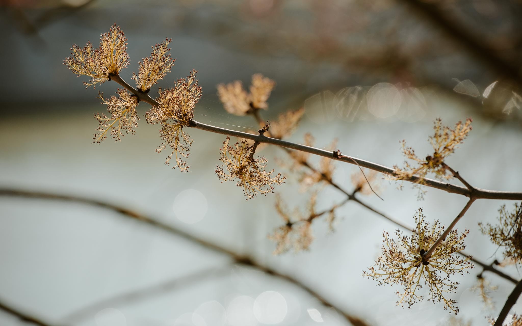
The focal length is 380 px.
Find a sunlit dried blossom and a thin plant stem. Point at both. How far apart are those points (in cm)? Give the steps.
Sunlit dried blossom: pixel (421, 267), depth ~ 31.8 cm
Thin plant stem: pixel (449, 228), depth ~ 28.9 cm
Difference in the image plane ~ 3.9 cm
Depth difference = 31.8 - 28.9 = 2.9 cm
Straight-line distance = sqrt(difference in the image plane**2 + depth difference**2) = sqrt(3.9**2 + 2.9**2) = 4.9 cm
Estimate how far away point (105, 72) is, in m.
0.294
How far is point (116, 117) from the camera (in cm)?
30.5
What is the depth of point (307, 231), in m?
0.447
